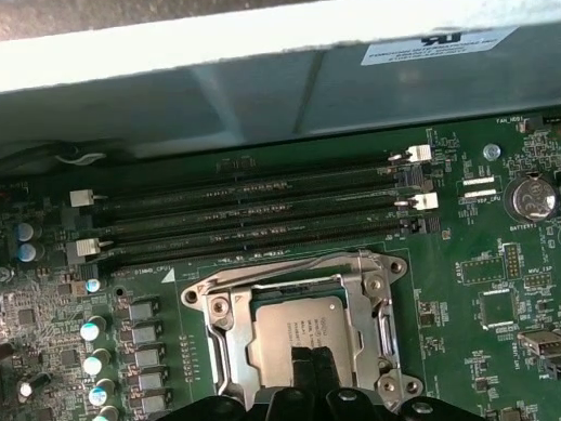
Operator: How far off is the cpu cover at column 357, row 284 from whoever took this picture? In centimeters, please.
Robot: 19.0 centimeters.
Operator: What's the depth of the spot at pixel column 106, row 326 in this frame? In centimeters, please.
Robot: 19.5 centimeters.
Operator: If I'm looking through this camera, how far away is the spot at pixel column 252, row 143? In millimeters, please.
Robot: 189 millimeters.
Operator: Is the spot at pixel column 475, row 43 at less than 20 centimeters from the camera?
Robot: Yep.
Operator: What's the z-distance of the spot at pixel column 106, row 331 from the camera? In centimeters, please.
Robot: 19.5 centimeters.
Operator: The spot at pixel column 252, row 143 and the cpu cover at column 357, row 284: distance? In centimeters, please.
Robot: 7.8 centimeters.
